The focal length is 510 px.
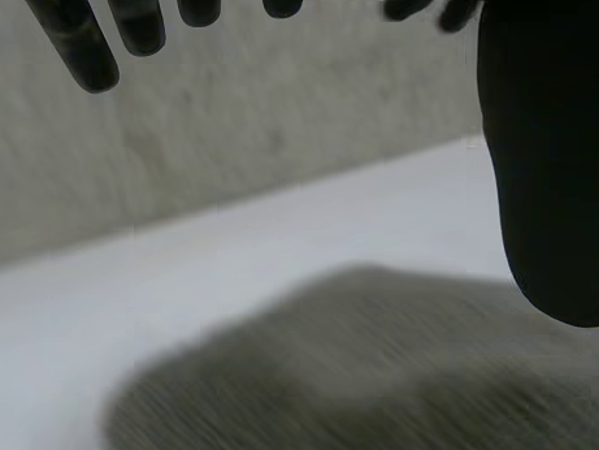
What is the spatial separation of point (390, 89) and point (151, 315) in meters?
0.55

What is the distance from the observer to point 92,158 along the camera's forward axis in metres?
0.61

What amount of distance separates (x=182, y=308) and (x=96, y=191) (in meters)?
0.28

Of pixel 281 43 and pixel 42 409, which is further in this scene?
pixel 281 43

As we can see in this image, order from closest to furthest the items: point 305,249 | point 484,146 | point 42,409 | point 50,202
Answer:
point 42,409 < point 305,249 < point 50,202 < point 484,146

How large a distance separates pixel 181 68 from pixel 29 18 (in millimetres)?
173

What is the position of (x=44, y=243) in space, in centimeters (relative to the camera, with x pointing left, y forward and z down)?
(30.2, 60.3, 2.2)

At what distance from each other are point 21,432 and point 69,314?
15.5 cm

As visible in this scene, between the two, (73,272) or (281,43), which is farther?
(281,43)

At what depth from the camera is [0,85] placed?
0.55 metres

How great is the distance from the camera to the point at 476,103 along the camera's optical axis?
89.1 centimetres

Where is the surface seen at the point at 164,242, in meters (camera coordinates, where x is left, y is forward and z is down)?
(0.154, 0.582, 0.020)

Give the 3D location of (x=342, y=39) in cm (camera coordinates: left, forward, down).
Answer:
(-6.3, 73.9, -27.1)

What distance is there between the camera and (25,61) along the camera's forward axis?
21.88 inches

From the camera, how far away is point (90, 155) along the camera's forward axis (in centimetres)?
60.8

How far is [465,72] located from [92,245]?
655mm

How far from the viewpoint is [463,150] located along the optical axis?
0.80 metres

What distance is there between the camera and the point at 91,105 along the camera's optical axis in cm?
59.7

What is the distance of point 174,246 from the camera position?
0.56 m

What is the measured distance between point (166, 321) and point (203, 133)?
0.34 m

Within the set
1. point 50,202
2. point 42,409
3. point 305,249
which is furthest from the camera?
point 50,202

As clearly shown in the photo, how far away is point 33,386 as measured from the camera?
0.33 m

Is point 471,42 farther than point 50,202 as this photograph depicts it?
Yes
